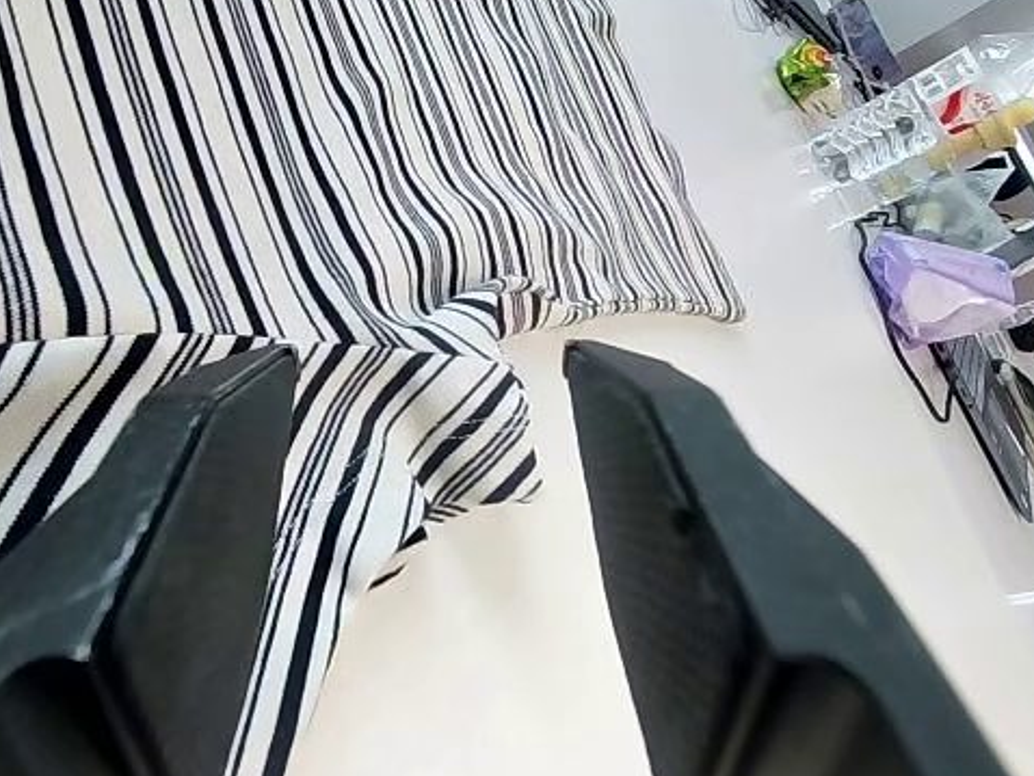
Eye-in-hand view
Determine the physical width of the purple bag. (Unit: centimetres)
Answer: 11.7 cm
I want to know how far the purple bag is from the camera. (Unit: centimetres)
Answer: 59.6 cm
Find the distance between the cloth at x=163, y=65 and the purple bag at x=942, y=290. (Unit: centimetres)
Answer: 68.2 cm
